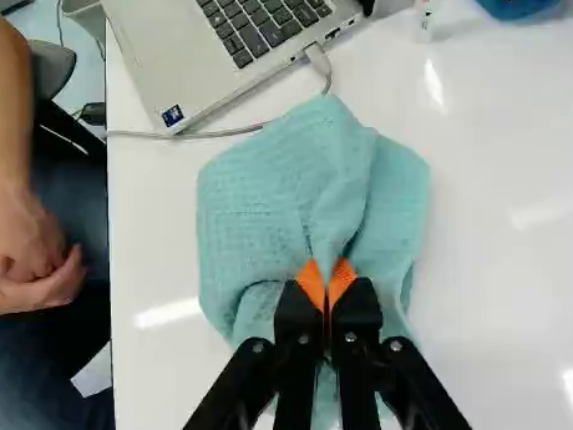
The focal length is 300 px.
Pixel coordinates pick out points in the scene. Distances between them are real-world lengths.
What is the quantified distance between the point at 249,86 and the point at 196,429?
0.852ft

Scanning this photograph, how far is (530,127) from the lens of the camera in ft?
0.670

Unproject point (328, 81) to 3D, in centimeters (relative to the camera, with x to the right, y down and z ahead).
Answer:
(3.7, -11.7, 26.0)

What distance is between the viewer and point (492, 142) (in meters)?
0.209

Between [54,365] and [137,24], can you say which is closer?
[137,24]

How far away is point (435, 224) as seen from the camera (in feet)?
0.671

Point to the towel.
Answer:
[275, 195]

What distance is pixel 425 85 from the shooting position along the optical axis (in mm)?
239

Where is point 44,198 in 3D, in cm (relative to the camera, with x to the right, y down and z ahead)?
(-37.3, -2.5, 50.8)

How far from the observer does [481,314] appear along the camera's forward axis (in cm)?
18.0

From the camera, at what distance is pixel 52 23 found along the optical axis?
1.899 metres

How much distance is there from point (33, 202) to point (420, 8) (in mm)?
509

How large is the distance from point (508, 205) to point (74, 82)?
2034 mm

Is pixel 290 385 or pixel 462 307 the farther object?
pixel 462 307

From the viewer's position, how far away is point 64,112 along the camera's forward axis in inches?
27.36

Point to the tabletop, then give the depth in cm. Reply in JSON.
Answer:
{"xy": [512, 282], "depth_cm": 17.9}

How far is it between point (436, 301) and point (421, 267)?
0.024 metres

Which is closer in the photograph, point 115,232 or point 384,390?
point 384,390

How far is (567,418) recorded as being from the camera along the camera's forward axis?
151mm
